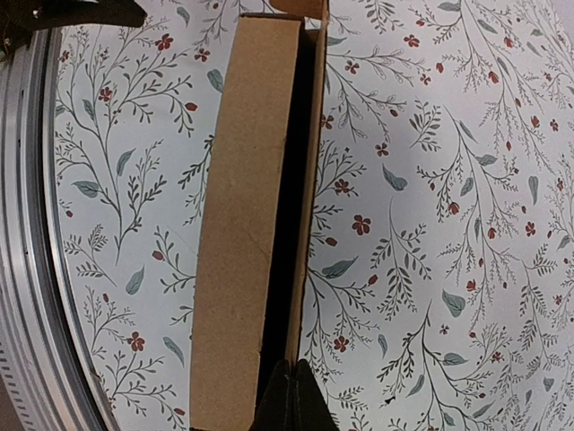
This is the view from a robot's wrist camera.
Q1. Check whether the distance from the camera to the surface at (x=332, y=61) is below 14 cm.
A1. No

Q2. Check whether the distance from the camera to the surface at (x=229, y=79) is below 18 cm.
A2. Yes

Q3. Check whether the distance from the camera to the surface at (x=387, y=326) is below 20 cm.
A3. No

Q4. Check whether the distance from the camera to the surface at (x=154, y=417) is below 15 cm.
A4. No

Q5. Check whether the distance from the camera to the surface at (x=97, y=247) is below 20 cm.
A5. No

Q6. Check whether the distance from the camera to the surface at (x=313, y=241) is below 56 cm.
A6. Yes

